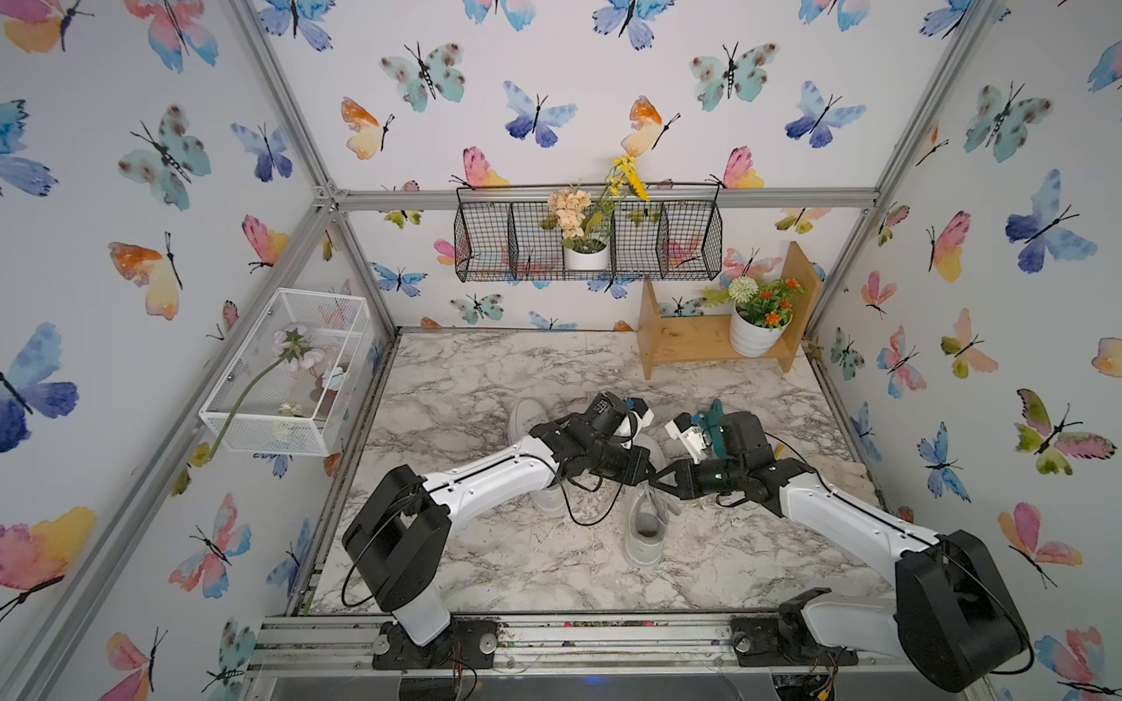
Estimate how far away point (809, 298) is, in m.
0.945
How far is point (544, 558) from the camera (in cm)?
85.1
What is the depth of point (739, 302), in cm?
101.9
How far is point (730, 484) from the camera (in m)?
0.721
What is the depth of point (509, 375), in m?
1.140
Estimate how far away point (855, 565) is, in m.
0.840
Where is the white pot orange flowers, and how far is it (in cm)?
(759, 315), 102.3 cm
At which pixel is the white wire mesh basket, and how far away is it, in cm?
(309, 381), 74.4 cm
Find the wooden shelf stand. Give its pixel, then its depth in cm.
(681, 339), 111.5 cm
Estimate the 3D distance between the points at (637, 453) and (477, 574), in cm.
39.5
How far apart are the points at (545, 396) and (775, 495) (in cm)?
60.3
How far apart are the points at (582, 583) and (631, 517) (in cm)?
15.7
